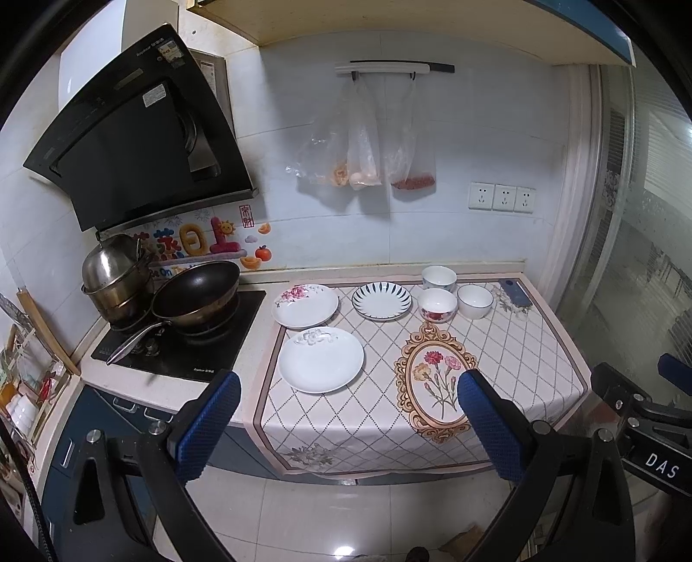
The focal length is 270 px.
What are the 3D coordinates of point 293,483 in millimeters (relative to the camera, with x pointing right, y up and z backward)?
(-258, -905, -1018)

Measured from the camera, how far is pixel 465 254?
34.69 inches

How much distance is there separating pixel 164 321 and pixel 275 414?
0.40 m

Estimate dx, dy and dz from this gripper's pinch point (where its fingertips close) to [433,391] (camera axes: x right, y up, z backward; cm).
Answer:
(19.5, -18.6, -42.2)

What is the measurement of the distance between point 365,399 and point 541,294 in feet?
2.56

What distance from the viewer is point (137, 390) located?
560mm

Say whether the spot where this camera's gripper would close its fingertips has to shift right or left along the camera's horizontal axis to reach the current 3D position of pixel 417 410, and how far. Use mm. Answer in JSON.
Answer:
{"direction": "right", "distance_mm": 151}

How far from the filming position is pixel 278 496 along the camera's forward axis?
958 mm

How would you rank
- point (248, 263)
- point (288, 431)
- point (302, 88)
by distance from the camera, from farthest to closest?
point (248, 263)
point (302, 88)
point (288, 431)

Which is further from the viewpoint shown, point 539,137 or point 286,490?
point 286,490

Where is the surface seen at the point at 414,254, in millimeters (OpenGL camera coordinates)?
(236, 137, -898)

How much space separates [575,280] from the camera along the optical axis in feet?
2.23

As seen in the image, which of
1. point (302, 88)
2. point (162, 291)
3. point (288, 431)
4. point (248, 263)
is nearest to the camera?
point (288, 431)

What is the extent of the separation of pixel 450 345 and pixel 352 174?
523mm

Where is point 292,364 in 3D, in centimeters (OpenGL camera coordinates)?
(-13.9, -17.7, -64.7)

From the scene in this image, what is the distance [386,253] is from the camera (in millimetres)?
901

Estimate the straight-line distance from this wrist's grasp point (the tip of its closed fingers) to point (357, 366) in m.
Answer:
0.51

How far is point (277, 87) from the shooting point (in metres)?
0.57

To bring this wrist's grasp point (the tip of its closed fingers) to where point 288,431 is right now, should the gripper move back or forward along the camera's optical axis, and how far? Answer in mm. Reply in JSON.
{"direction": "forward", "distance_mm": 381}

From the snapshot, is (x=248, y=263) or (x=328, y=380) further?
(x=248, y=263)

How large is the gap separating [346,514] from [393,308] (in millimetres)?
955

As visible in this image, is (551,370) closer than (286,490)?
Yes

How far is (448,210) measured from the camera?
790 millimetres

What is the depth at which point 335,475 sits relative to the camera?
666 mm

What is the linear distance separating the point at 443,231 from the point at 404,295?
0.26 metres

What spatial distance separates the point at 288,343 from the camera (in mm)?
693

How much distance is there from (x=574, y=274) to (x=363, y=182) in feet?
2.59
